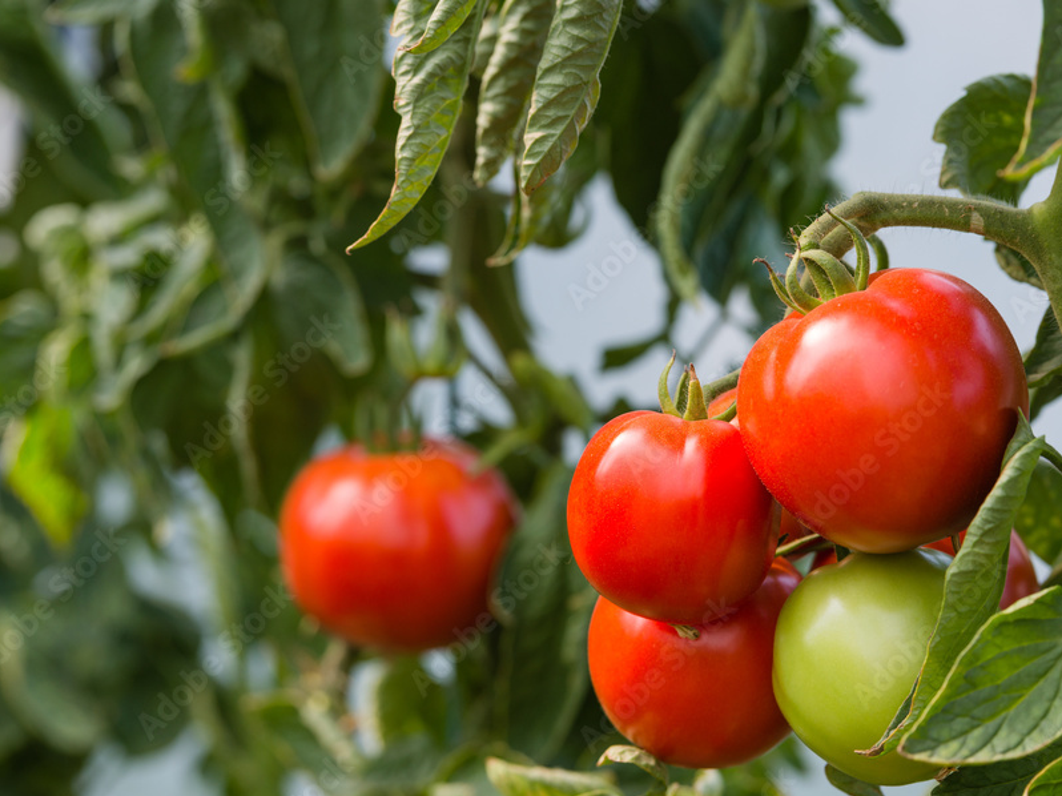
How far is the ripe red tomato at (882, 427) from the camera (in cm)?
104.3
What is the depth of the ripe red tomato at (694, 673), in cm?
110.3
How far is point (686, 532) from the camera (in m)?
1.07
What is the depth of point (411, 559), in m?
1.64
